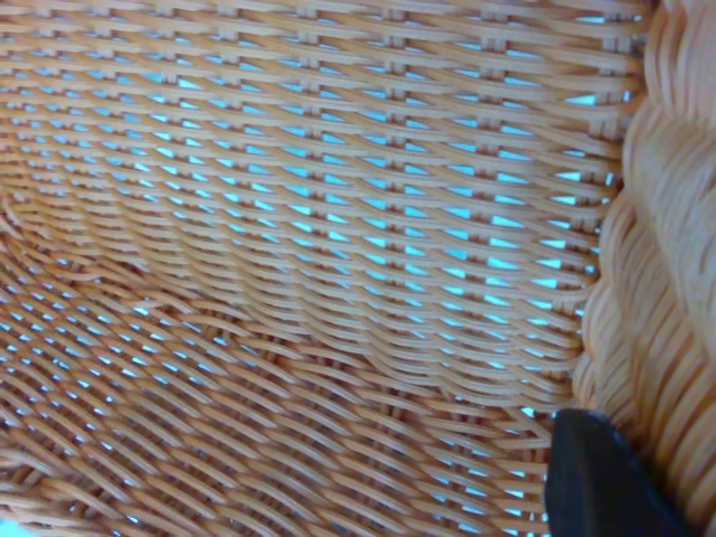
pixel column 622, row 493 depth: 9.5 centimeters
